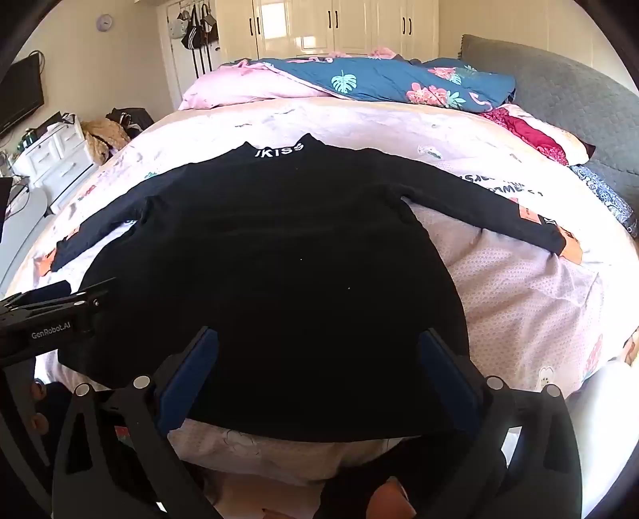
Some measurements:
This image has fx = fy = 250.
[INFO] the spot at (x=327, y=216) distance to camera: 281 millimetres
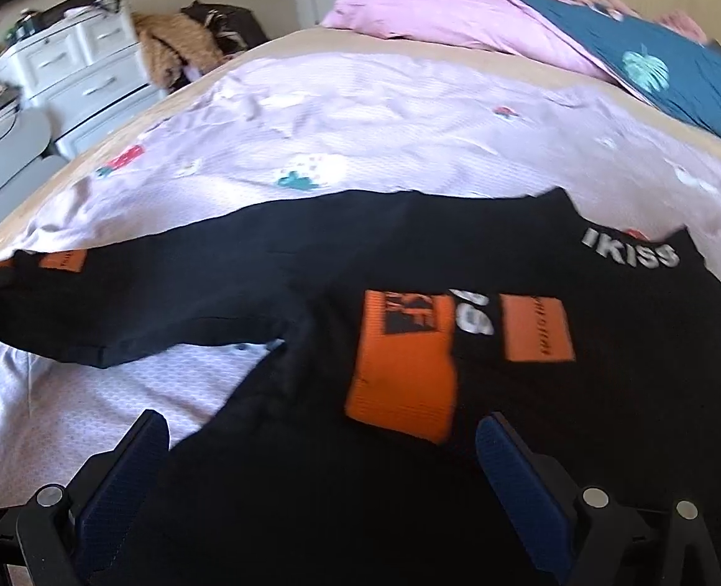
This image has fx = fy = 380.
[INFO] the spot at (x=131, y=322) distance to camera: 223 millimetres
